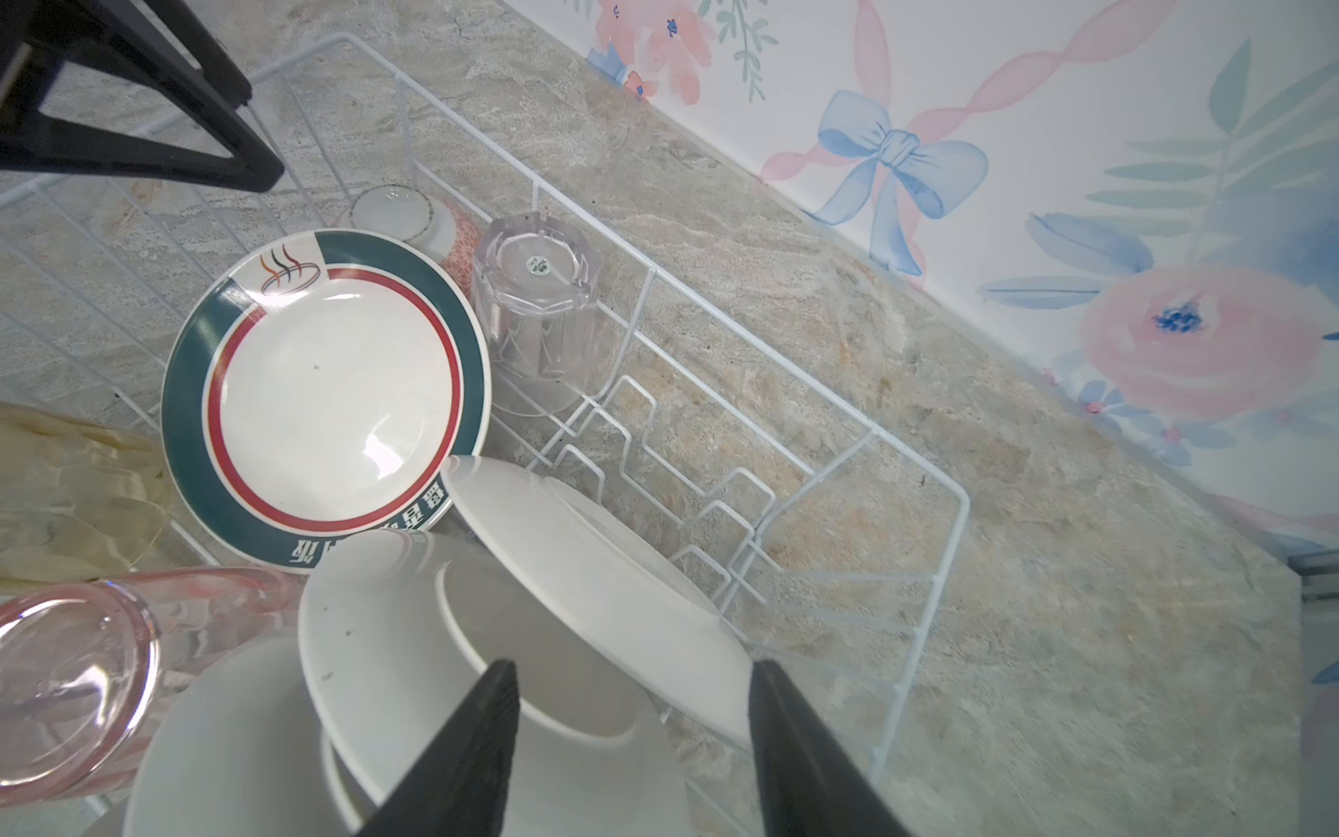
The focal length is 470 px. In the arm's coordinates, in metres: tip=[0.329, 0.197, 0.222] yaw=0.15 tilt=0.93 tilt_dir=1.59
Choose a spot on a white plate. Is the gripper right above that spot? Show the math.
White plate: pixel (602, 579)
Where the gripper would land: (568, 671)
Error right in the image ~ 0.001 m
Error up in the image ~ 0.027 m
Image right, in the arm's axes = (cos(yaw), sin(yaw)) = (cos(0.15), sin(0.15)) = (0.989, 0.149)
Image up, in the arm's axes = (-sin(yaw), cos(yaw)) = (-0.149, 0.989)
Move = error right * image right + error up * image up = 0.001 * (0.989, 0.149) + 0.027 * (-0.149, 0.989) = (-0.003, 0.027) m
Goal = tip + move = (0.329, 0.197) + (-0.003, 0.027) = (0.326, 0.224) m
Length of the move = sqrt((-0.003)**2 + 0.027**2) = 0.027 m
Lined up (within 0.02 m)? 0.027 >= 0.02, so no
